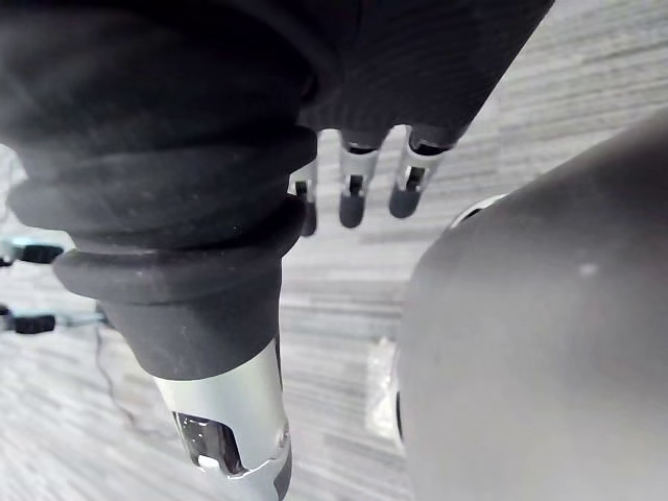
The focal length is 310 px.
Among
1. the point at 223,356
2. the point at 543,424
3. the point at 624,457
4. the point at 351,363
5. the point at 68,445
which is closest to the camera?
the point at 223,356

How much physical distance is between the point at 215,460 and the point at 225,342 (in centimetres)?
9.7

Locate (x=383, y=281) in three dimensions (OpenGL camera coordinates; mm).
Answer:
(120, -40, -665)

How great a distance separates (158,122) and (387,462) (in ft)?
2.461

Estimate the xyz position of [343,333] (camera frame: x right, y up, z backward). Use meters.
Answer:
(0.039, -0.158, -0.702)

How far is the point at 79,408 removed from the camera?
4.042 ft

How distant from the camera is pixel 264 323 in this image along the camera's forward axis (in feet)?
0.254

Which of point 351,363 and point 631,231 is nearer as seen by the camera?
point 631,231

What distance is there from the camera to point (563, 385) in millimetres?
127

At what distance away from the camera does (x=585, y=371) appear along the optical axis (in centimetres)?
12.3

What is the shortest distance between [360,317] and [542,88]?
1.746ft

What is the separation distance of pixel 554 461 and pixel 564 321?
55 mm

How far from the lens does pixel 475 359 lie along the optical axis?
165 mm

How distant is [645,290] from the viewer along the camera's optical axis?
0.114 meters

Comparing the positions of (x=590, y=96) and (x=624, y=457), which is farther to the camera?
(x=590, y=96)

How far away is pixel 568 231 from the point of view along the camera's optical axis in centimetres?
14.3

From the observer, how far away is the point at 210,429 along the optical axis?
0.123m

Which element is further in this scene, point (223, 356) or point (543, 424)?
point (543, 424)

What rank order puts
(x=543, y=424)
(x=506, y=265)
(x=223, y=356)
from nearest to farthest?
1. (x=223, y=356)
2. (x=543, y=424)
3. (x=506, y=265)

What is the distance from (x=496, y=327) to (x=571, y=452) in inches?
2.22

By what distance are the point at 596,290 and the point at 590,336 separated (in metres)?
0.018

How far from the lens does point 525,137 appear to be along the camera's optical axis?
552 mm

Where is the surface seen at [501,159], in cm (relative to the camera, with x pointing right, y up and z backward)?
(31.2, 18.4, -56.8)
